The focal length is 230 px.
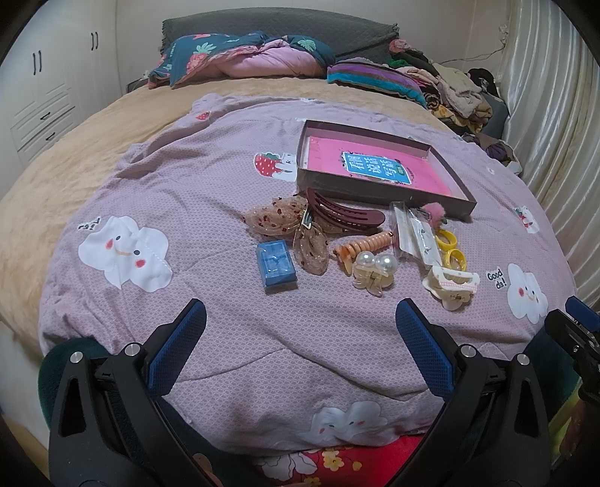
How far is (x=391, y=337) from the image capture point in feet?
0.622

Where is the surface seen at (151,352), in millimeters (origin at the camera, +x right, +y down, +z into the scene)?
(-53, 41, 62)

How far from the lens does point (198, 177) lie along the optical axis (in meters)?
0.333

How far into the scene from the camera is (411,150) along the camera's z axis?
46.7cm

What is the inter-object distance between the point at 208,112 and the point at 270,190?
347 mm

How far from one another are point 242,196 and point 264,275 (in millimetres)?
137

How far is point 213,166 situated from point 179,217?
128 millimetres

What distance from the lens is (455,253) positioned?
257mm

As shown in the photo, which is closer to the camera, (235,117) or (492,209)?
(492,209)

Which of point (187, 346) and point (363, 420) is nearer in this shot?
point (187, 346)

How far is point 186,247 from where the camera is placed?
0.785 ft

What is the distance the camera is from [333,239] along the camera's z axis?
26.7cm

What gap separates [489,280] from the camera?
24.2 centimetres

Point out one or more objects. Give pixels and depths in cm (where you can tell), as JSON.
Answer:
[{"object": "mesh bow clip", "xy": [296, 229]}, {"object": "shallow dark box", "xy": [379, 189], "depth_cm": 30.2}, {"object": "pearl clip", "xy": [373, 272], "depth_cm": 21.8}, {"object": "small blue box", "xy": [276, 267], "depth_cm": 21.0}, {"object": "orange coil tie", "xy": [362, 247]}, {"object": "lilac quilt", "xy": [210, 195], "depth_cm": 29.6}]

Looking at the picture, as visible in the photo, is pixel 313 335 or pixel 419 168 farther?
pixel 419 168

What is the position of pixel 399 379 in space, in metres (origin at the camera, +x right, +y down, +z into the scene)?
(0.091, 0.128, 0.167)

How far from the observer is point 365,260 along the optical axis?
223 millimetres

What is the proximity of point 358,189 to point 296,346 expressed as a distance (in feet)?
0.718
